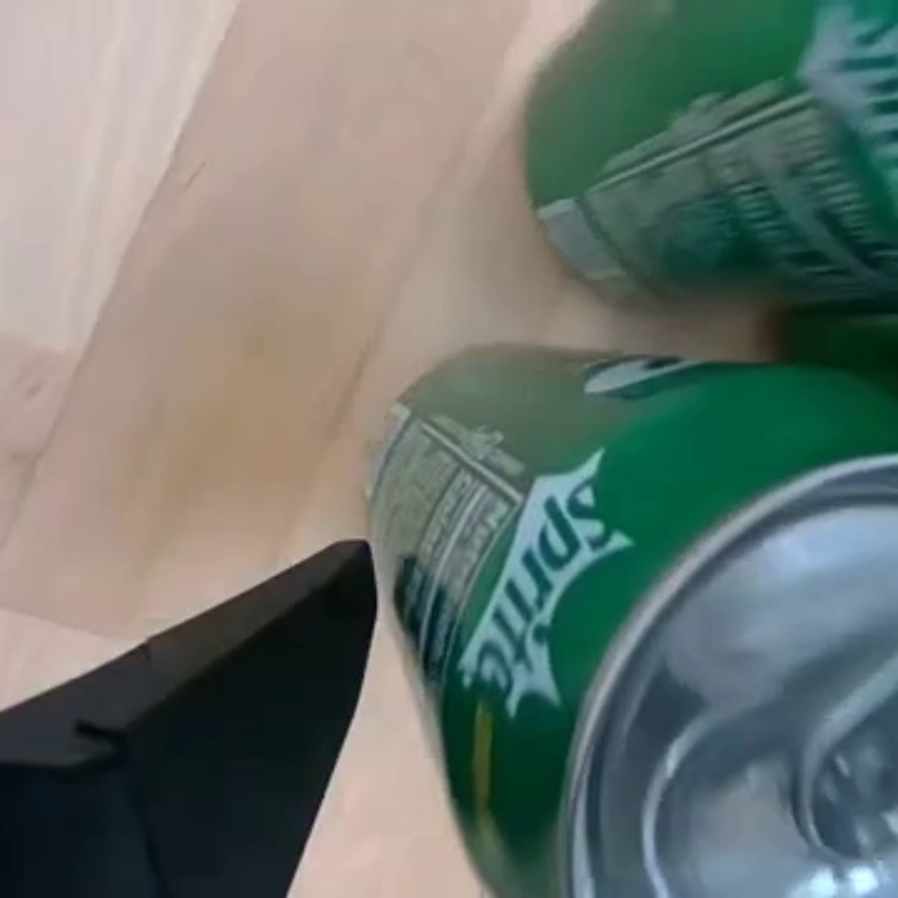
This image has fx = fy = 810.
**Question:** What depth does the camera see the green can located at x=784, y=599 at?
**Answer:** 67 mm

